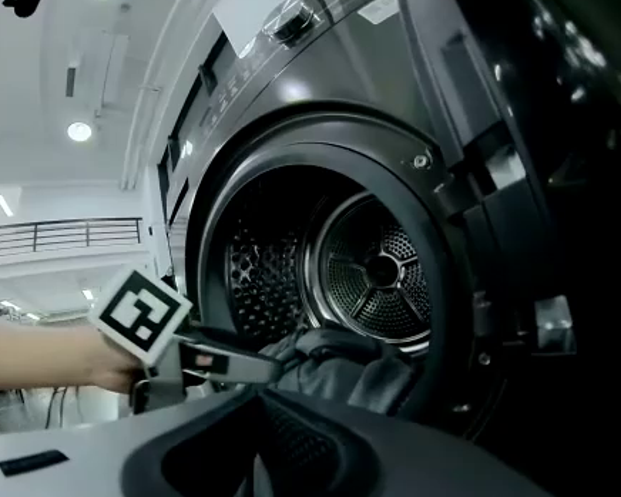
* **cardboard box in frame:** false
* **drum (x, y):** (379,271)
